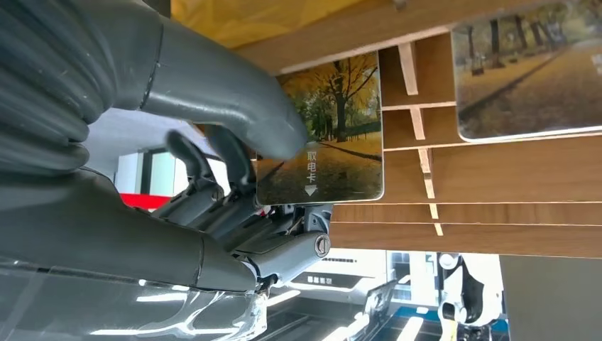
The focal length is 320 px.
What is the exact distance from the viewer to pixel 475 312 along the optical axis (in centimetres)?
177.4

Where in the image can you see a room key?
(322,136)
